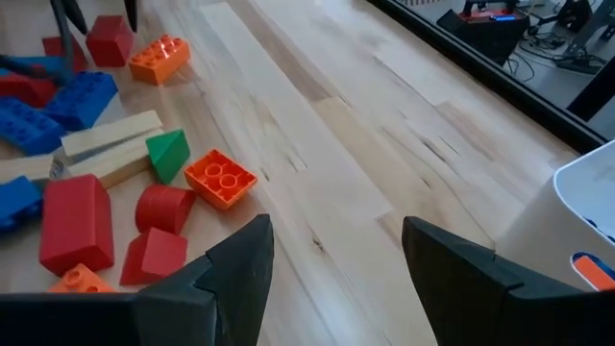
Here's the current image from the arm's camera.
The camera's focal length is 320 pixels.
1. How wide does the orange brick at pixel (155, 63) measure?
36 millimeters
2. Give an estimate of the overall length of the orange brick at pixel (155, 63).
67 millimeters
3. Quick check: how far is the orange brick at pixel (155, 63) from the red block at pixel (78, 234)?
205 millimeters
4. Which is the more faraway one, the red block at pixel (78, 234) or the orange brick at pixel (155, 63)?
the orange brick
